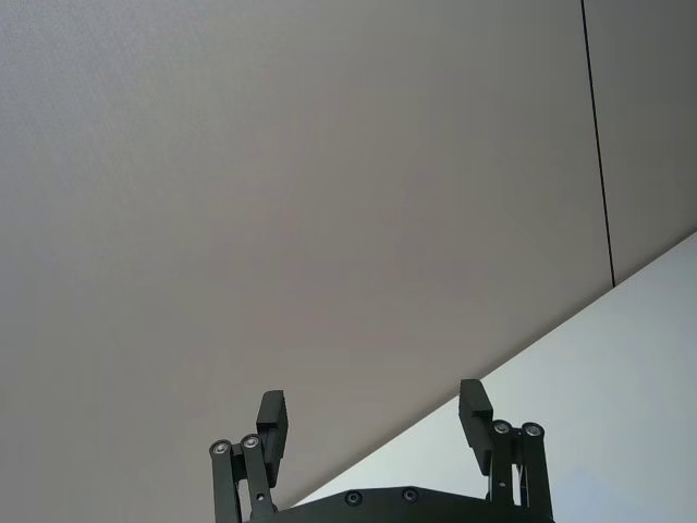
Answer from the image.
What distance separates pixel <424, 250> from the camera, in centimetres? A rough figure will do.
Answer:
40 centimetres
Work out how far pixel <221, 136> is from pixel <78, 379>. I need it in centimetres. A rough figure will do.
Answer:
19 centimetres
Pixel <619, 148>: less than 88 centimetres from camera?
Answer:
Yes
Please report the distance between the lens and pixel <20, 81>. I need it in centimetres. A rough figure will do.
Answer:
24 centimetres
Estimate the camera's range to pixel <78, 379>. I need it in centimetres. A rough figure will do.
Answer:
28 centimetres
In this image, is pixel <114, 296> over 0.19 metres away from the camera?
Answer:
Yes
